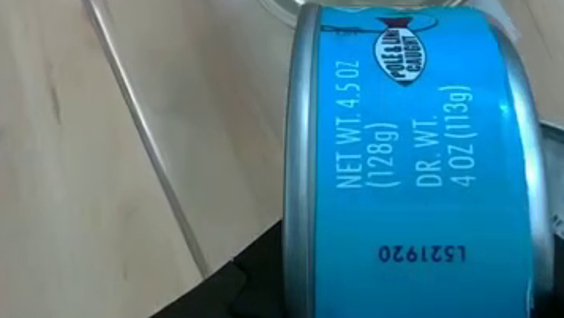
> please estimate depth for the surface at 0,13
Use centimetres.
I'd estimate 24.2cm.
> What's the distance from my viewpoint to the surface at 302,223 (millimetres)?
64mm from the camera.
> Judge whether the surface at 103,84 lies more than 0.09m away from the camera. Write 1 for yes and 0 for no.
1
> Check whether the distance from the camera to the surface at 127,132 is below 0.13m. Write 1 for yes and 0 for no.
0
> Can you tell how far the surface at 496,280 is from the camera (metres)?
Around 0.058m.
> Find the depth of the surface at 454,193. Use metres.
About 0.060m from the camera.
